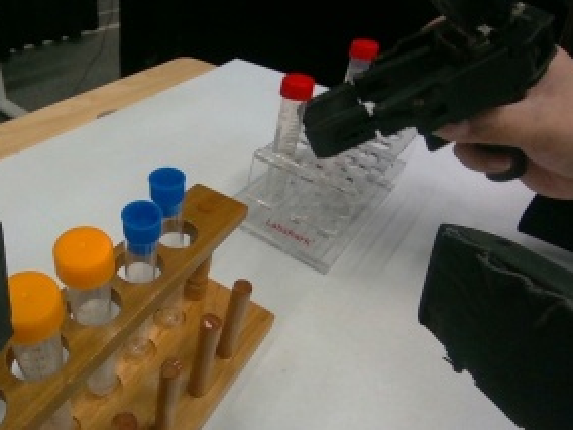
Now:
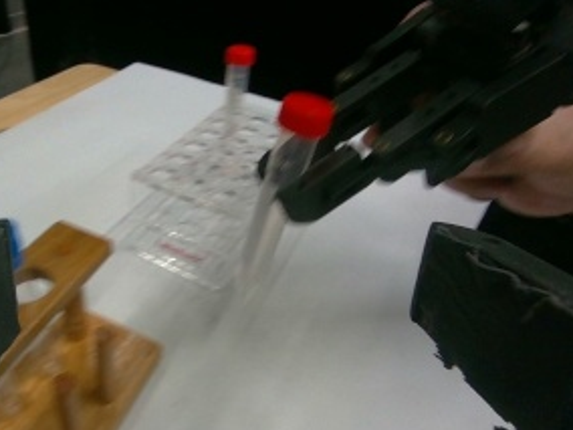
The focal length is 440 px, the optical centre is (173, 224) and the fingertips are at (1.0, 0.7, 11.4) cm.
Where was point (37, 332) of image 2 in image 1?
[178, 281]
